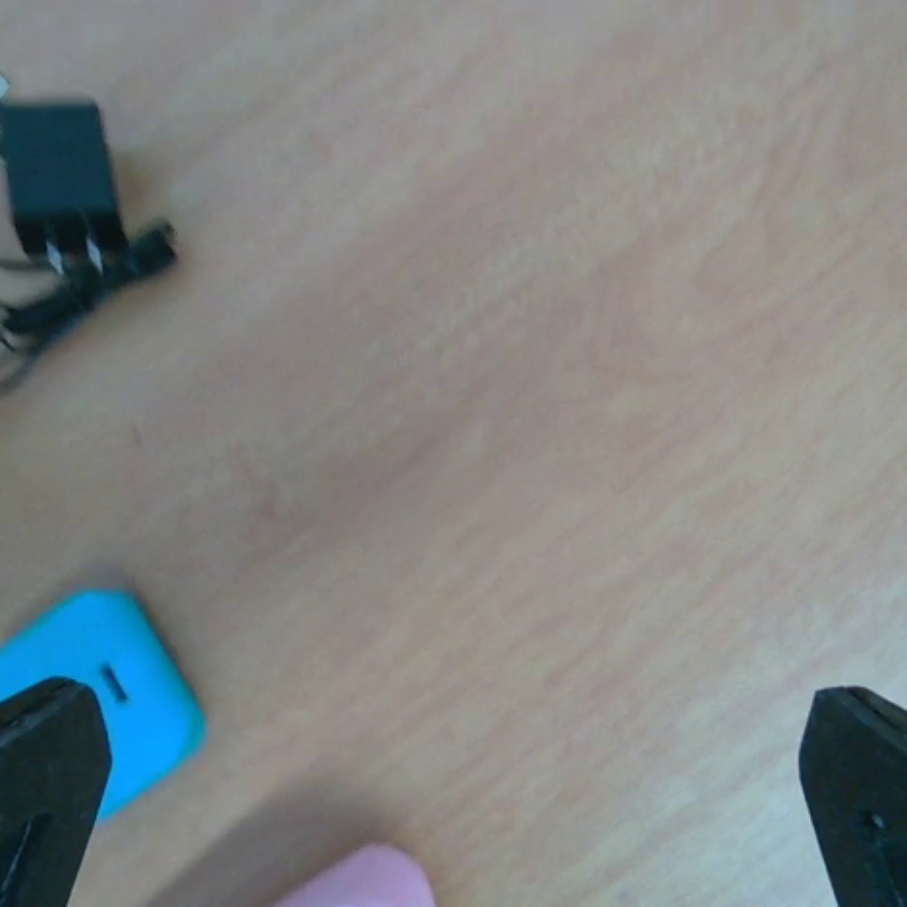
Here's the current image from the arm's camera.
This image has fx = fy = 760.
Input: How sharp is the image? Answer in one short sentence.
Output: The image is somewhat blurry and grainy.
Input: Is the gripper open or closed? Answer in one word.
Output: Open
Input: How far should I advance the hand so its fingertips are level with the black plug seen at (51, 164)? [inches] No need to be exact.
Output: 8 in
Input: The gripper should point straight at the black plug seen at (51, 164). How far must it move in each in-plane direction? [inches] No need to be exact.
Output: left 6 in, up 2 in
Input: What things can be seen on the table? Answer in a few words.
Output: Black plug adapter, black cable, blue object, pink object
